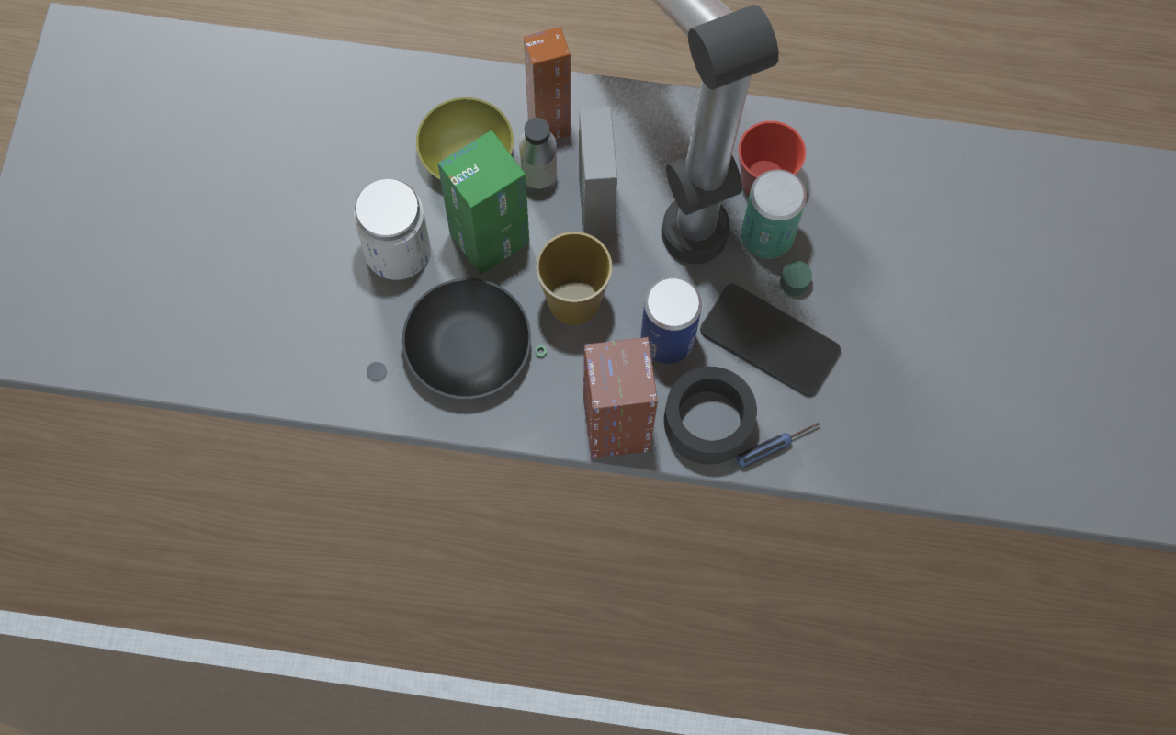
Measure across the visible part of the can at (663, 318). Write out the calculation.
Physical size ≈ 6.3 cm
Edge pixels: (643, 314), (697, 325)
Size in the image = √((697 − 643)² + (325 − 314)²) = 55 px
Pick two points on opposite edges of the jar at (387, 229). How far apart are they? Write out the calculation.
Physical size ≈ 7.8 cm
Edge pixels: (360, 238), (424, 219)
Size in the image = √((424 − 360)² + (238 − 219)²) = 67 px
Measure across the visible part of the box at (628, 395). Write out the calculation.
Physical size ≈ 8.0 cm
Edge pixels: (583, 401), (656, 393)
Size in the image = √((656 − 583)² + (401 − 393)²) = 73 px
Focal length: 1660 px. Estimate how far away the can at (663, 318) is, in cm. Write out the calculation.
Depth = focal length × physical size / size in the image = 1660 × 6.3 / 55 = 190.1 cm
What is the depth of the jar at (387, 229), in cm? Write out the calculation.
Depth = focal length × physical size / size in the image = 1660 × 7.8 / 67 = 193.3 cm
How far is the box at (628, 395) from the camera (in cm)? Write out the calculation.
Depth = focal length × physical size / size in the image = 1660 × 8.0 / 73 = 181.9 cm
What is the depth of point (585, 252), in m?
1.965
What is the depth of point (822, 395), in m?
1.986
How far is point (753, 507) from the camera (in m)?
2.848
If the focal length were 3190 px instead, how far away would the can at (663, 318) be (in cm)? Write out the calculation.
Depth = focal length × physical size / size in the image = 3190 × 6.3 / 55 = 365.4 cm
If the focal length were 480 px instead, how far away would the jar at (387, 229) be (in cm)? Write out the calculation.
Depth = focal length × physical size / size in the image = 480 × 7.8 / 67 = 55.9 cm
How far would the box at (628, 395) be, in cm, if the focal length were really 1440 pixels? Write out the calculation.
Depth = focal length × physical size / size in the image = 1440 × 8.0 / 73 = 157.8 cm
